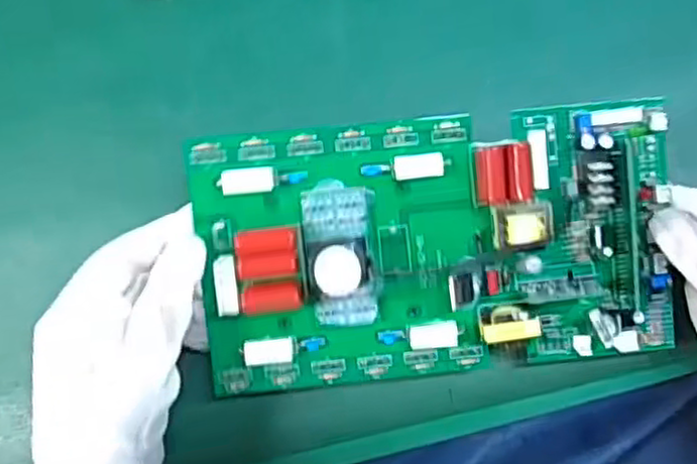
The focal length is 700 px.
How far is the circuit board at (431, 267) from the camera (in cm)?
33.8
